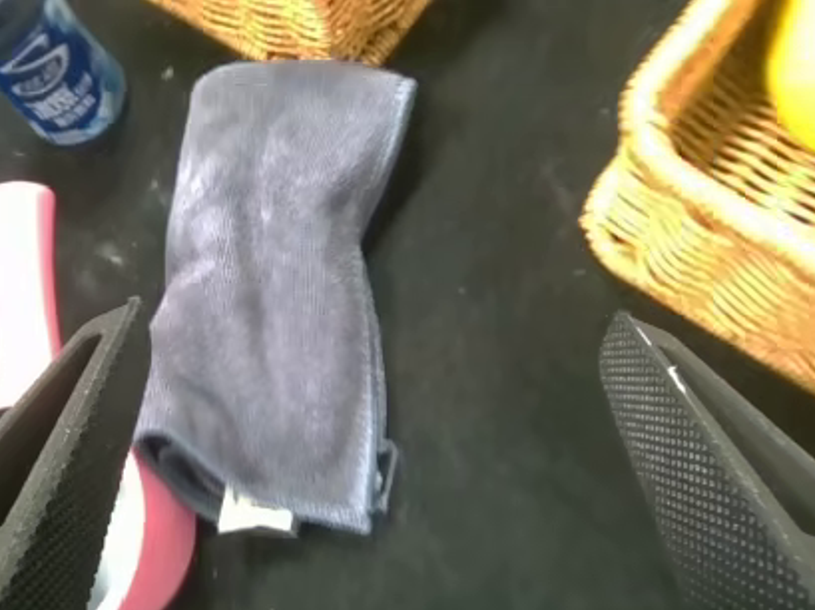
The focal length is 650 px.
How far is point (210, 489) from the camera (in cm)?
23.6
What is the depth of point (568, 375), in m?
0.23
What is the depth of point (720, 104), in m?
0.24
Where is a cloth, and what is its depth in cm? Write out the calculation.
Position in the image: (281, 296)
Endpoints: (261, 529), (284, 59)
Span in the image = sqrt((284 - 261)**2 + (529 - 59)**2) = 471 px
Real span ~ 17.9 cm
Distance = focal length * real span / span in the image = 650 * 17.9 / 471 = 24.7 cm
